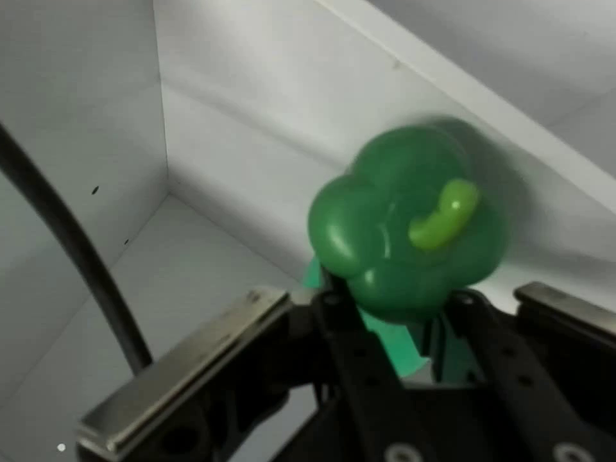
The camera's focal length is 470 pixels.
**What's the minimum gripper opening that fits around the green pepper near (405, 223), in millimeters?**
Close to 41 mm.

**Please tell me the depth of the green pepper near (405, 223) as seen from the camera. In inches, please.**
Around 4.7 in.

